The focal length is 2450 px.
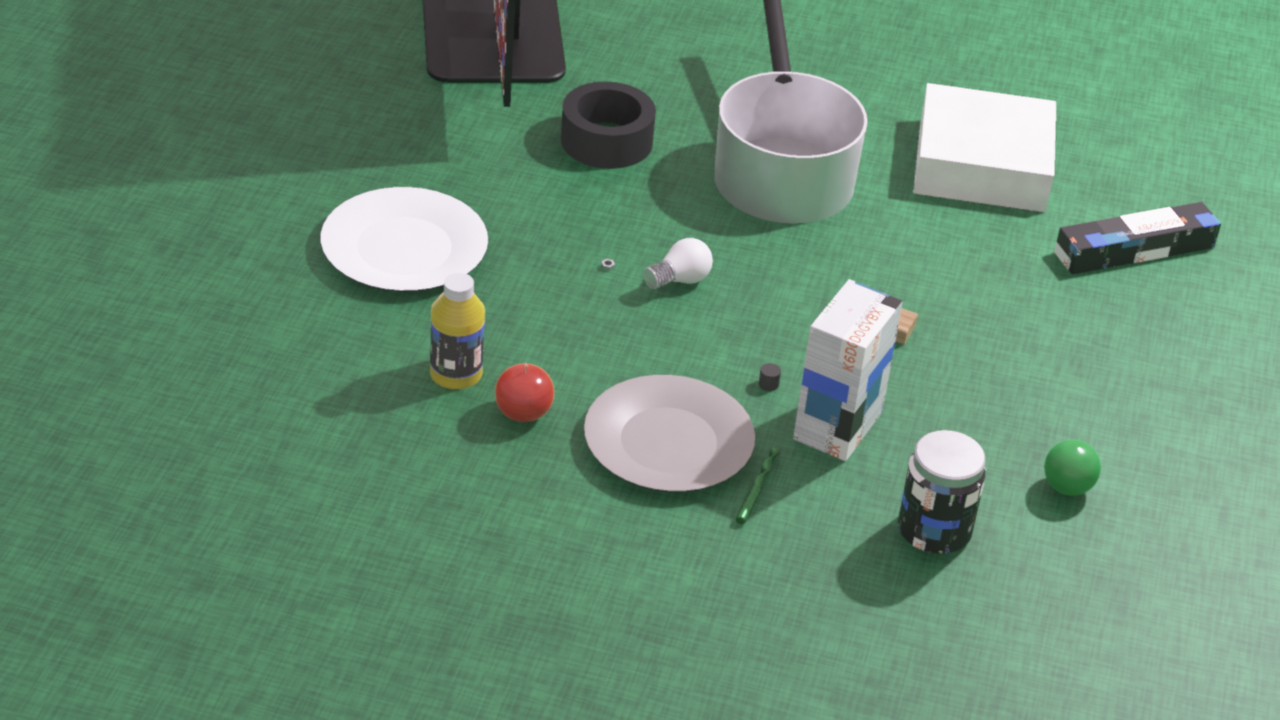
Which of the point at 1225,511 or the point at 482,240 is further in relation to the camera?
the point at 482,240

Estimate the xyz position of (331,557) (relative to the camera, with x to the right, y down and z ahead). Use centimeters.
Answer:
(-29.6, 19.0, 235.5)

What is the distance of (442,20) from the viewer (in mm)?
3058

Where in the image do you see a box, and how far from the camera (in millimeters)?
[986, 148], 2855 millimeters

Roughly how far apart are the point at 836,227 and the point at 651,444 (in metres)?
0.443

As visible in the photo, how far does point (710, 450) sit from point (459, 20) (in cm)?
81.6

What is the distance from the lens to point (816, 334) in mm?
2433

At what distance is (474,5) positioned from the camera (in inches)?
121.61

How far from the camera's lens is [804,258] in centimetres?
276.2

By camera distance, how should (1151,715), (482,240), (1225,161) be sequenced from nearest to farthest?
(1151,715), (482,240), (1225,161)

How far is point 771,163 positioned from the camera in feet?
9.044

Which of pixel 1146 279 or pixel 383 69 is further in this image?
pixel 383 69

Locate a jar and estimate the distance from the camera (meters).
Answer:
(942, 492), 2.359 meters

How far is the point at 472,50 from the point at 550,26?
114mm

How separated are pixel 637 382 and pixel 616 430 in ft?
0.231

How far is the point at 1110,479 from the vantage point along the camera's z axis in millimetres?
2519

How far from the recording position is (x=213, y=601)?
2.301 m

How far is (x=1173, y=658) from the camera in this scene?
233.4 centimetres

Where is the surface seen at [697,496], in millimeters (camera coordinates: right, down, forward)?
(58, 137, 2456)
